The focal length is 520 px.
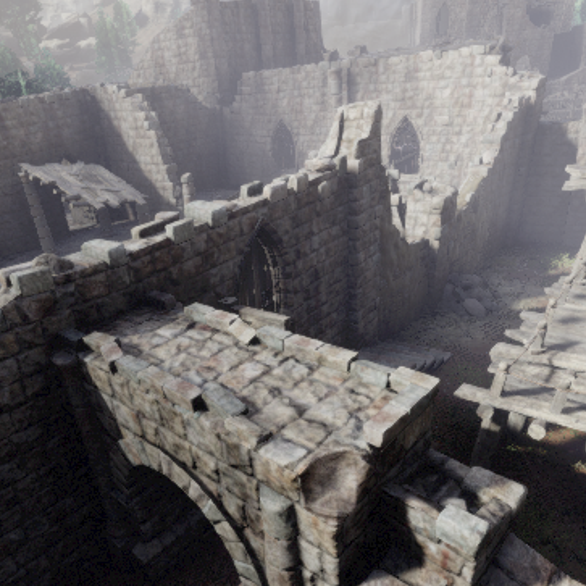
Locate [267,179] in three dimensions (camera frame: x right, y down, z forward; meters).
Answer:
(-1.85, -7.35, 36.30)

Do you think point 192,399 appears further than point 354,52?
No

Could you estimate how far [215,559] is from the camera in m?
9.69

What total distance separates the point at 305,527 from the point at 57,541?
5.88 m

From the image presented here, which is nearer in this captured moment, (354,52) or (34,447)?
(34,447)

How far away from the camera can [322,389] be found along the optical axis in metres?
6.47

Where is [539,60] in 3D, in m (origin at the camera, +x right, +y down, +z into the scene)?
(32.12, -29.70, 75.36)

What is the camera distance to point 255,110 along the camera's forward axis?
34995 millimetres

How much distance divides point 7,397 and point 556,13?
9367 centimetres

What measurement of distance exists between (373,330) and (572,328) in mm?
5620

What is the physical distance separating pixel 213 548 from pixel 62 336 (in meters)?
5.36

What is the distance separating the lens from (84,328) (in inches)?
338

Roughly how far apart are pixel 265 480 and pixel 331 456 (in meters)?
0.85

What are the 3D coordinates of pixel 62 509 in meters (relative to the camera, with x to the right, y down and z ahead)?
(-4.19, 3.92, 8.65)

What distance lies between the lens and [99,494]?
913 cm

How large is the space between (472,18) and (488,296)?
74.4m

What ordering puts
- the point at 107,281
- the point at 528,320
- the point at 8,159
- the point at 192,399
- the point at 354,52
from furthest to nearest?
the point at 354,52 → the point at 8,159 → the point at 528,320 → the point at 107,281 → the point at 192,399

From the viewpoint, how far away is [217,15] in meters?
35.4

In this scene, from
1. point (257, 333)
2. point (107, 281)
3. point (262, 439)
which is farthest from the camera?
point (107, 281)

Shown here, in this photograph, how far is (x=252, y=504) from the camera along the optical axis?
19.5 ft

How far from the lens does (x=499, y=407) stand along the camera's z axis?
10.5 meters

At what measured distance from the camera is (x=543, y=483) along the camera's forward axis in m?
11.4

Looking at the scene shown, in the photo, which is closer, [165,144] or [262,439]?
[262,439]
